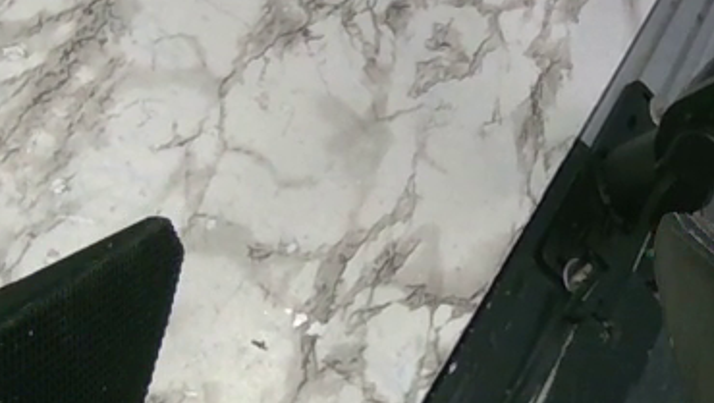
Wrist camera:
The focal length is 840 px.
Calculate the distance from the surface at (695, 257) to the surface at (228, 249).
Answer: That's roughly 337 millimeters.
How far away from the viewer does the surface at (423, 361) sit?
Answer: Depth: 479 millimeters.
Next, the distance between the surface at (550, 139) and the surface at (423, 361).
Answer: Approximately 195 millimeters.
Let me know the depth of the surface at (550, 139).
Answer: 581 millimeters from the camera.
Can you tell how far the surface at (45, 31) is from the camera?
Answer: That's 422 millimeters.
Depth estimate for the surface at (429, 346), please.
Answer: Around 484 millimeters.
How far does the camera sit from the surface at (695, 257)?
Answer: It's roughly 124 millimeters from the lens.
Along the viewing direction, how far away is the surface at (315, 355)?
Answer: Around 448 millimeters.
